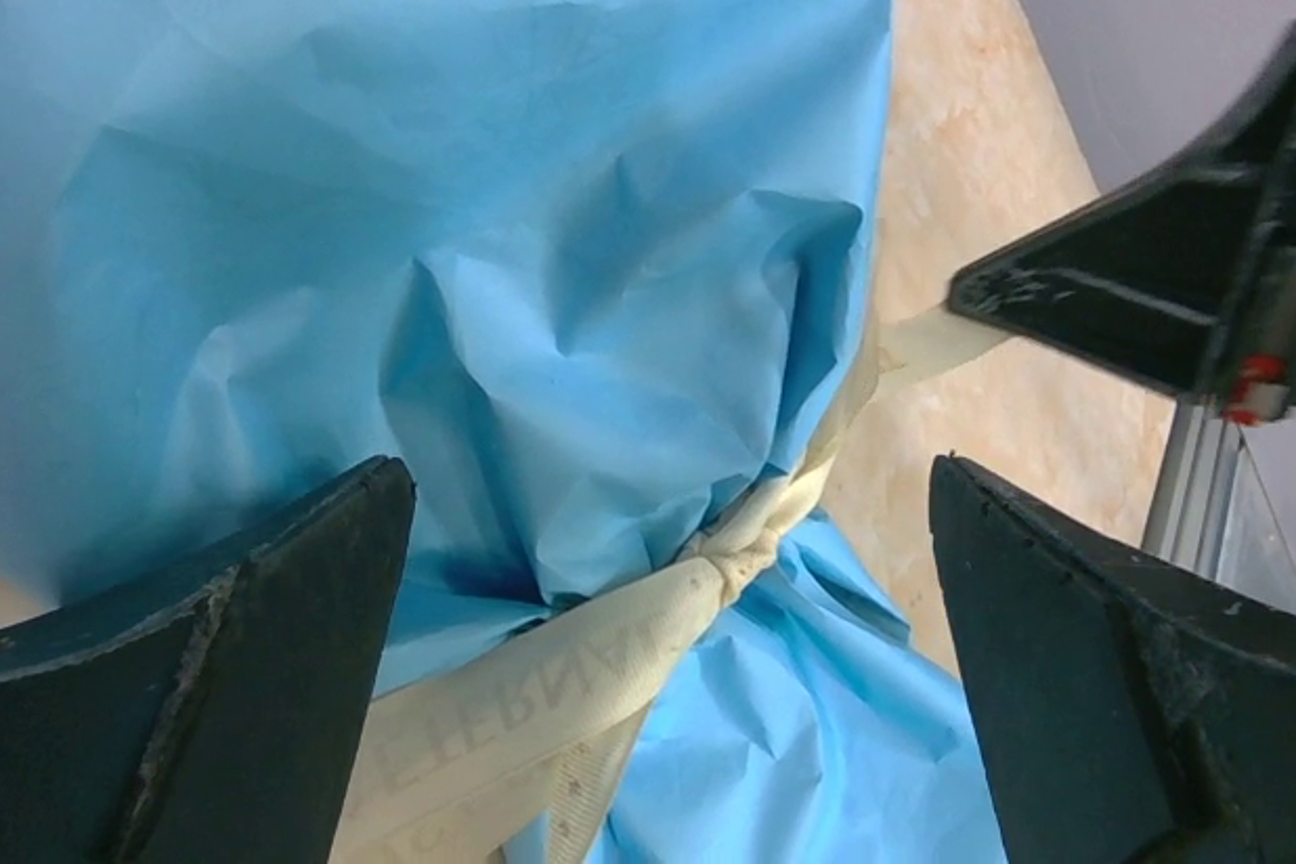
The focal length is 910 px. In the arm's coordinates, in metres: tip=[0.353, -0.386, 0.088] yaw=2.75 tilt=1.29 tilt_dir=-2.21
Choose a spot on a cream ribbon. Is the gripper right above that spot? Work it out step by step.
Cream ribbon: pixel (600, 665)
Where the gripper would land: (609, 491)
Gap right in the image ~ 0.014 m
Gap up in the image ~ -0.030 m
Image right, in the arm's axes = (cos(yaw), sin(yaw)) = (cos(2.75), sin(2.75)) = (-0.924, 0.382)
Image up, in the arm's axes = (-sin(yaw), cos(yaw)) = (-0.382, -0.924)
Move = gap right * image right + gap up * image up = 0.014 * (-0.924, 0.382) + (-0.030) * (-0.382, -0.924) = (-0.001, 0.033) m
New position = tip + move = (0.353, -0.386) + (-0.001, 0.033) = (0.352, -0.353) m
Distance to move = sqrt((-0.001)**2 + 0.033**2) = 0.033 m
Lined up (within 0.02 m)? 0.033 >= 0.02, so no
